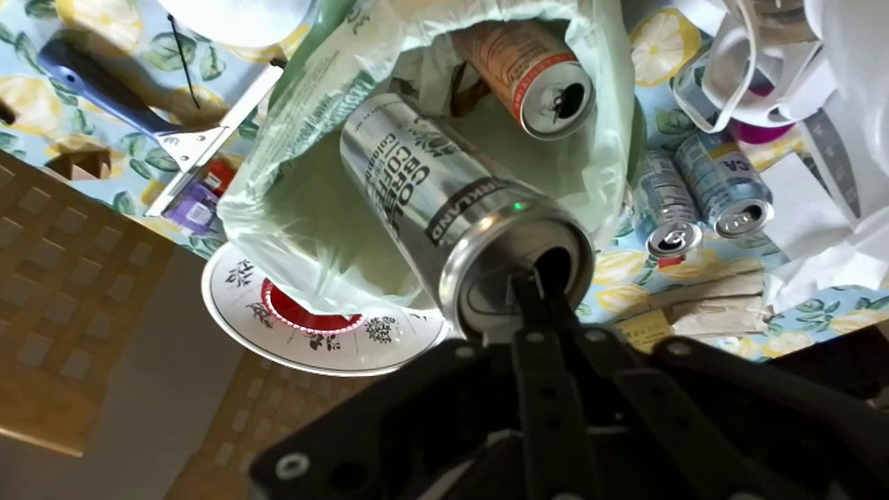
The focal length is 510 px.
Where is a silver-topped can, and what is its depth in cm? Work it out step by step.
Location: (665, 212)
Endpoints: (633, 220), (688, 191)
Apparent size = √((688 − 633)² + (220 − 191)²) = 62 px
Physical size ≈ 6.1 cm
Distance = focal length × physical size / apparent size = 510 × 6.1 / 62 = 50.2 cm
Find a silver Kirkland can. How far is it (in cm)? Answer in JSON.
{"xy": [476, 228], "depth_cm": 16.6}
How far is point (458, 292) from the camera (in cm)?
16.9
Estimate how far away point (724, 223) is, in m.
0.505
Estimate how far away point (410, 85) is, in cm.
44.4
